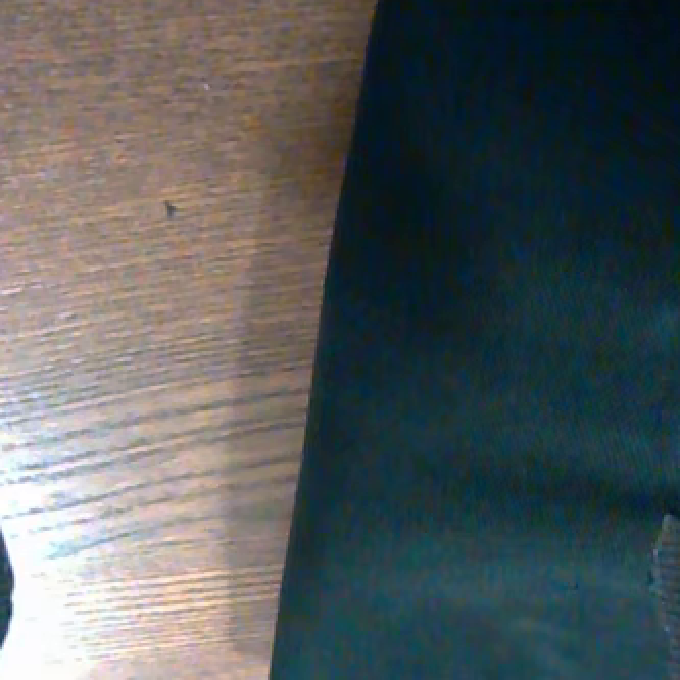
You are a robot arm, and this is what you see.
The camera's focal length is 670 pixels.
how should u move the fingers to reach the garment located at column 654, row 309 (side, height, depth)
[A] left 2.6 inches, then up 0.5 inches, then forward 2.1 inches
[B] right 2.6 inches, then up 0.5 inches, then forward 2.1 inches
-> B
